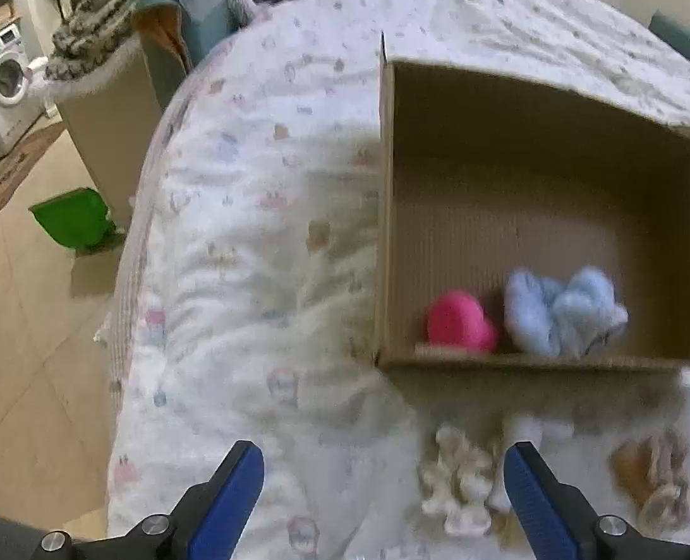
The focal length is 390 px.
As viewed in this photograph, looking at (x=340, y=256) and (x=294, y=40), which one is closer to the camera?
(x=340, y=256)

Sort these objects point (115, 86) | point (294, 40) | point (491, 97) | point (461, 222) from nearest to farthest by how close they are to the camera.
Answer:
1. point (491, 97)
2. point (461, 222)
3. point (294, 40)
4. point (115, 86)

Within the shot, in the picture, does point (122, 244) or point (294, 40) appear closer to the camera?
point (294, 40)

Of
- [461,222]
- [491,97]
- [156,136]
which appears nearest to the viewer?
[491,97]

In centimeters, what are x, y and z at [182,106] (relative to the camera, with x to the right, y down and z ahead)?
(-19.7, -21.5, 40.9)

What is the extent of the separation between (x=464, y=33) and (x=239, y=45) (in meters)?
0.515

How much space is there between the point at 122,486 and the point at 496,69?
743 mm

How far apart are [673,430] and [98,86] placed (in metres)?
0.934

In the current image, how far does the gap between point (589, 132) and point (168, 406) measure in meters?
0.355

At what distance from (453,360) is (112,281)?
1039 mm

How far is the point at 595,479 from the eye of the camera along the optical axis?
0.193 meters

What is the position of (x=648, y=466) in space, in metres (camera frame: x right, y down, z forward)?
(0.198, 0.115, 0.174)

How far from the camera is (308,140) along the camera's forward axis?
39.2 centimetres

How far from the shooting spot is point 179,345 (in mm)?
259

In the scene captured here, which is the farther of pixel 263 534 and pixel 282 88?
pixel 282 88

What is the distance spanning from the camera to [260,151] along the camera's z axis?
0.372 meters

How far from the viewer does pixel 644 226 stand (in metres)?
0.287

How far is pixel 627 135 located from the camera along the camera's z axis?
229mm

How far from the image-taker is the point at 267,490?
0.204 meters

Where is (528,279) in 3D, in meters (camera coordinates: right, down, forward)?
(0.125, -0.003, 0.246)

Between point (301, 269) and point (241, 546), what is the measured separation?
201 mm

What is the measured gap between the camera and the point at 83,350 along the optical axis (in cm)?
83.9

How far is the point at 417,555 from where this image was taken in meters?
0.175
